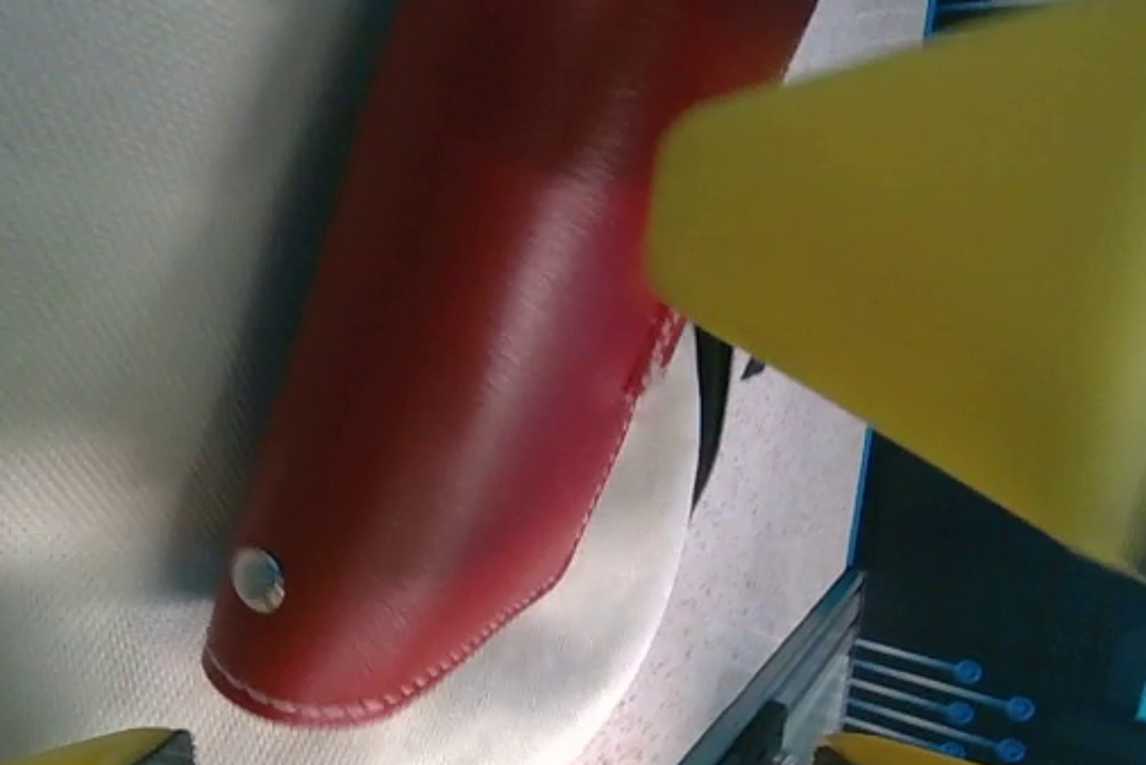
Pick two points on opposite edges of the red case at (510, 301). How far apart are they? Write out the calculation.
True span ≈ 7.1 cm
Edge pixels: (327, 240), (668, 354)
Apparent span = √((668 − 327)² + (354 − 240)²) = 360 px
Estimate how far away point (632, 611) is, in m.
0.328
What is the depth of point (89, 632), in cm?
15.2
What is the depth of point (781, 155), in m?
0.061
